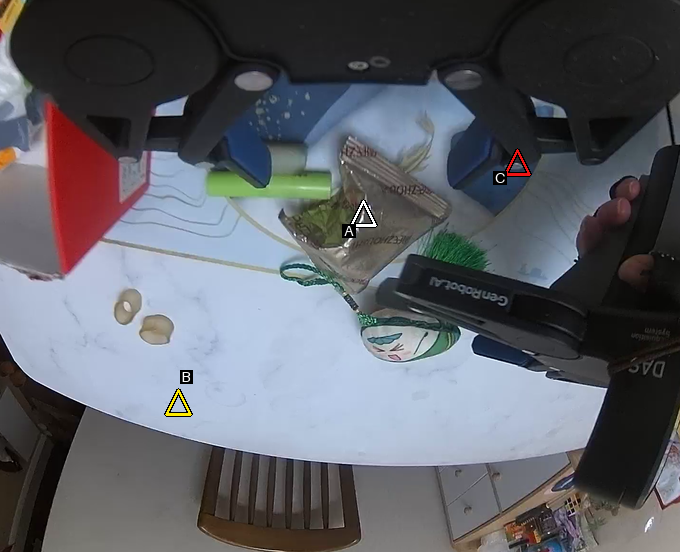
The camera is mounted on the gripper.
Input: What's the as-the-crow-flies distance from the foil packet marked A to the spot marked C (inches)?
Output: I'd say 4.5 inches.
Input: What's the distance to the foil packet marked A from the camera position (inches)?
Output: Around 7.7 inches.
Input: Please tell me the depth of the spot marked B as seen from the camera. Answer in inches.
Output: Depth: 14.5 inches.
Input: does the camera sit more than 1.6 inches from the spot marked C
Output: yep
